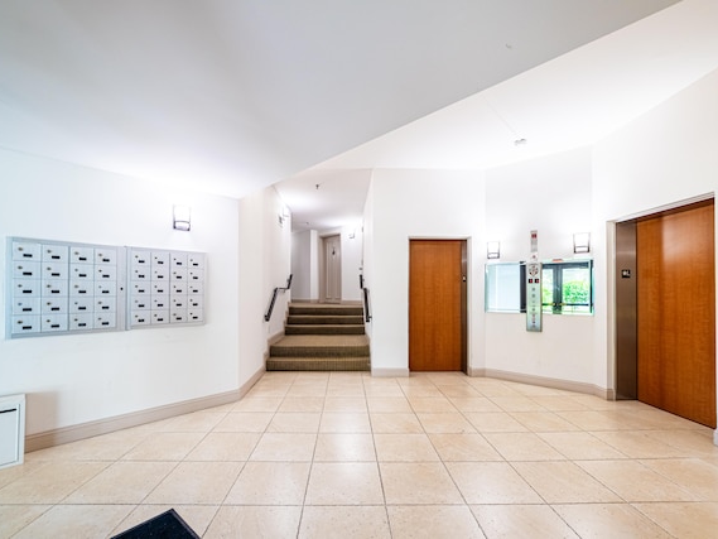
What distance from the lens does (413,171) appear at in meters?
4.84

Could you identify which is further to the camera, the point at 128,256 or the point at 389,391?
the point at 389,391

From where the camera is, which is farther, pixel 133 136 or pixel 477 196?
pixel 477 196

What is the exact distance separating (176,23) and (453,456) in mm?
3309

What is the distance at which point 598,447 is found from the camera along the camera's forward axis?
275 centimetres

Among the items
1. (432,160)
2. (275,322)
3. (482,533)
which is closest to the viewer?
(482,533)

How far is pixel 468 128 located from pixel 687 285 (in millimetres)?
2896

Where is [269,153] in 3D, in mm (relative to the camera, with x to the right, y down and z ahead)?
(-762, -977, 2488)

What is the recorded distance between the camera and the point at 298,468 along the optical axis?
2.29 metres

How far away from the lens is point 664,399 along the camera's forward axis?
11.9 ft

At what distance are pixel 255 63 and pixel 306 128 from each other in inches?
24.7

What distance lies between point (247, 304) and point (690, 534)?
13.8ft

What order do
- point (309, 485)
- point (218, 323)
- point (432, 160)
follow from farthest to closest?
point (432, 160)
point (218, 323)
point (309, 485)

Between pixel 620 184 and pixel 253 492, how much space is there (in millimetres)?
4950

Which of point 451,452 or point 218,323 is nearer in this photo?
point 451,452

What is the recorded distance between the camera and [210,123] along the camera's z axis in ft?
6.61

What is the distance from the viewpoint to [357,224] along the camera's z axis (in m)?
8.69

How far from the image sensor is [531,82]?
271 centimetres

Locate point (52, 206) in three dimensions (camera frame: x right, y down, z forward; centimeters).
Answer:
(-276, -57, 256)

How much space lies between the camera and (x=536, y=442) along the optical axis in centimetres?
280

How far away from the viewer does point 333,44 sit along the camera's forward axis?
1.39 meters

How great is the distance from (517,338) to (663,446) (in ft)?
6.18

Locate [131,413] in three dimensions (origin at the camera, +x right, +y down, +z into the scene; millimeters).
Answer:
(-2295, 1449, 2910)
